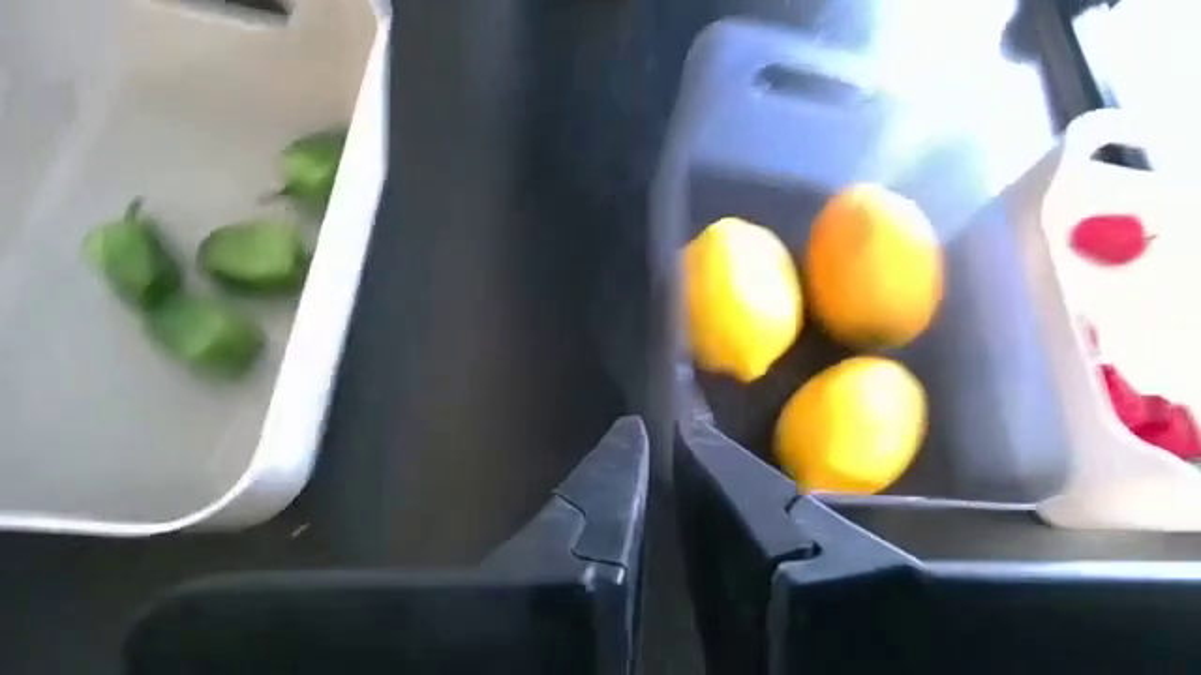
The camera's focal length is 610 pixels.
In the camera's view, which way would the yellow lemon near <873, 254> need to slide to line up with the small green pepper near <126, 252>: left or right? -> left
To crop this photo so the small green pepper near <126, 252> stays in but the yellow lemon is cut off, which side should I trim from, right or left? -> right
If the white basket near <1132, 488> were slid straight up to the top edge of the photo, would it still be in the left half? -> no
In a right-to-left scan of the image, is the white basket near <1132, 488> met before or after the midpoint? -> before
